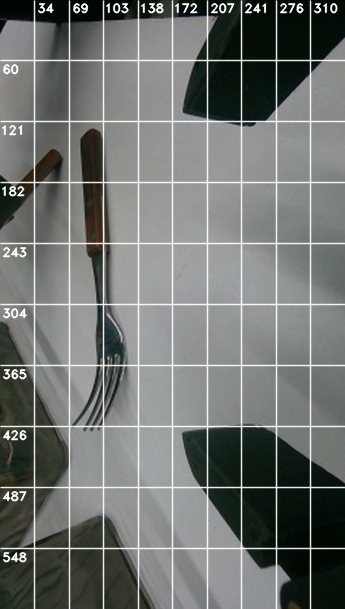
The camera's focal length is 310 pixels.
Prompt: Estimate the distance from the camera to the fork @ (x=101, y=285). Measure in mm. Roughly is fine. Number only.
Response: 194

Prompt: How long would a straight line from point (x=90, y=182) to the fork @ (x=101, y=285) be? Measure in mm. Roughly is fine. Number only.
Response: 75

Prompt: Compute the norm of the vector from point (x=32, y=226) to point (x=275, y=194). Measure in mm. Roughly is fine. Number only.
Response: 221

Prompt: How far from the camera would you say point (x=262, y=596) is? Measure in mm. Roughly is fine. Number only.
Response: 114

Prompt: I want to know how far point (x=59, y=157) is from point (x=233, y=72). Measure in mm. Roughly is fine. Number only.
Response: 231

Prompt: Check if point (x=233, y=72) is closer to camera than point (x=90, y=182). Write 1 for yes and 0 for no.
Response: 1

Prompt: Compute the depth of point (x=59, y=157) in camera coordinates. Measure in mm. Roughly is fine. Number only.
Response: 258

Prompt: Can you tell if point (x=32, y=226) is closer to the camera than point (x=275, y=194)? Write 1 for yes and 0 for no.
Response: 0

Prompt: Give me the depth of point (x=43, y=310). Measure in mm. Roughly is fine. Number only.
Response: 241

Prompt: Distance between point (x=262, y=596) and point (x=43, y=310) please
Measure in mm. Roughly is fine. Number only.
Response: 210

